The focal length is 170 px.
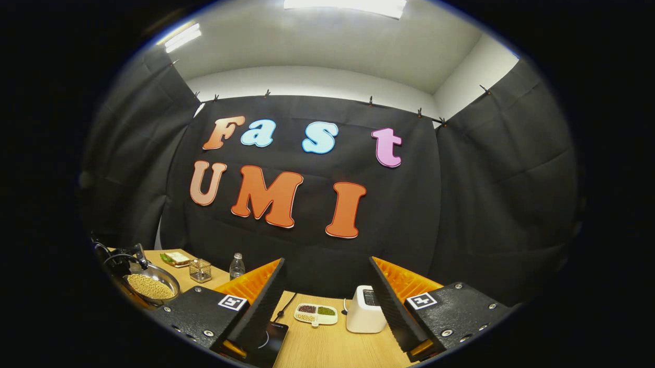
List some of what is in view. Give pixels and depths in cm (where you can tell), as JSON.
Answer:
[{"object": "tabletop", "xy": [330, 350]}, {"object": "toaster", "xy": [365, 308], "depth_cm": 33.3}, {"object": "cooktop", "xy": [270, 337]}, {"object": "pot", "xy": [150, 285]}, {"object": "divided dish", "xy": [316, 313], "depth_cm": 45.6}]

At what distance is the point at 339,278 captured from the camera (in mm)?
642

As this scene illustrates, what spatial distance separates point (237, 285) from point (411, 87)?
96.39 inches

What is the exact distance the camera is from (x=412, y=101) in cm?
159.9

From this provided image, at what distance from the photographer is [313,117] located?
86.5 cm

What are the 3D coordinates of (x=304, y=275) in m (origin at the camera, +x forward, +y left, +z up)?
(0.650, 0.098, -0.451)

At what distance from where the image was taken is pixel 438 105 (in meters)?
1.629

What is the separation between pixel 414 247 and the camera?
685mm

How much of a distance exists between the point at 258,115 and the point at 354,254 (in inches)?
38.58

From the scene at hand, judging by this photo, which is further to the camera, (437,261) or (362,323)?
(437,261)

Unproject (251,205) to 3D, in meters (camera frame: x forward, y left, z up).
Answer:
(0.754, 0.356, -0.110)

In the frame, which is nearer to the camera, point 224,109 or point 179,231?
point 179,231

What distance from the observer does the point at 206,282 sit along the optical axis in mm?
506

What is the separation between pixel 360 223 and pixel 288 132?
24.29 inches

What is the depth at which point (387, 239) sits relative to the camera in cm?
69.1

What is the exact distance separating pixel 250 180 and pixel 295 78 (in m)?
1.622

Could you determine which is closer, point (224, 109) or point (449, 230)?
point (449, 230)

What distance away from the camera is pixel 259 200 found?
2.485ft
